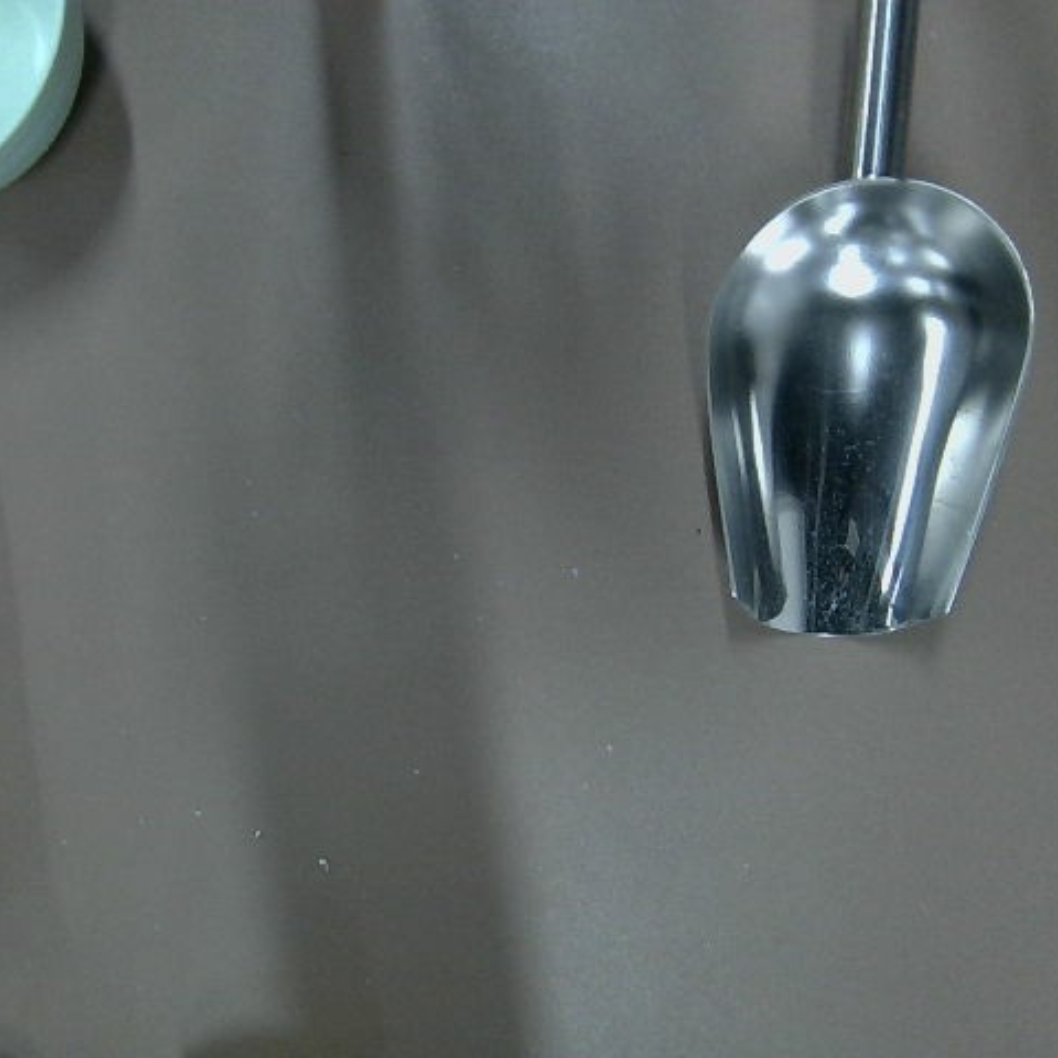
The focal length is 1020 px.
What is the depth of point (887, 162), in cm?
30.9
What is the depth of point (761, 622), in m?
0.353
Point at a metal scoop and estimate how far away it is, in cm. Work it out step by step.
Position in the image: (860, 422)
Opposite edges: (716, 306), (1030, 330)
Apparent span = sqrt((1030 - 716)**2 + (330 - 306)**2) = 315 px
Real span ~ 9.3 cm
Distance = focal length * real span / apparent span = 1020 * 9.3 / 315 = 30.1 cm
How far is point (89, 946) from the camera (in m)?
0.387
